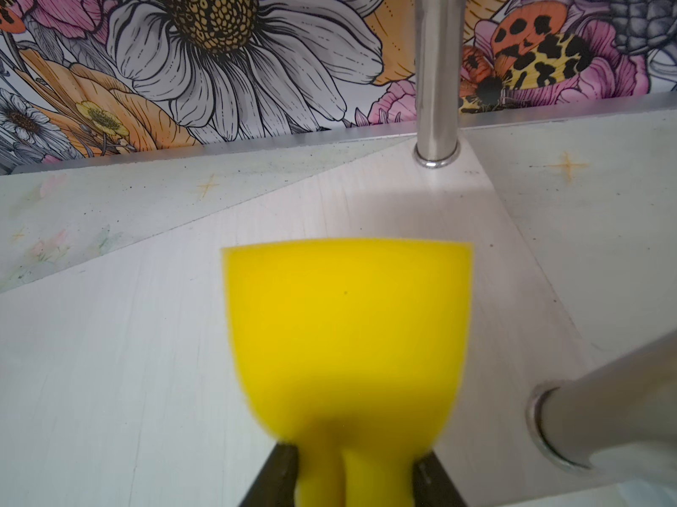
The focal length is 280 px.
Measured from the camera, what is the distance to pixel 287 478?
6.6 centimetres

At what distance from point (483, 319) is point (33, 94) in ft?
2.084

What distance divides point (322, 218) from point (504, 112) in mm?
239

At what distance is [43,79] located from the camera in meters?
0.408

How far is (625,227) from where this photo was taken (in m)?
0.196

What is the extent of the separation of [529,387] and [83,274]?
1.063 ft

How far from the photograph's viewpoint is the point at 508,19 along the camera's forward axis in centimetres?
24.3

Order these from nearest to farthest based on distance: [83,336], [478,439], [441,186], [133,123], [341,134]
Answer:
1. [478,439]
2. [441,186]
3. [83,336]
4. [341,134]
5. [133,123]

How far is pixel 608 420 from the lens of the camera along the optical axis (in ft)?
0.236

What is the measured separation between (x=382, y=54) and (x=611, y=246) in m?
0.252

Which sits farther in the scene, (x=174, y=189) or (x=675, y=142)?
(x=174, y=189)

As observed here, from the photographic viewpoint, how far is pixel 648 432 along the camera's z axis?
0.200 ft

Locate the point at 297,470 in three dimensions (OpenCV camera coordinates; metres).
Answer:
(-0.011, 0.055, 0.075)

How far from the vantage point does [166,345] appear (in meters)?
0.187

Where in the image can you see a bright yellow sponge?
[348, 328]

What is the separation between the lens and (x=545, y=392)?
0.371ft

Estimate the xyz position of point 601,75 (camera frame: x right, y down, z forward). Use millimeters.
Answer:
(243, -153, 259)

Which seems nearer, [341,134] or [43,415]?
[43,415]
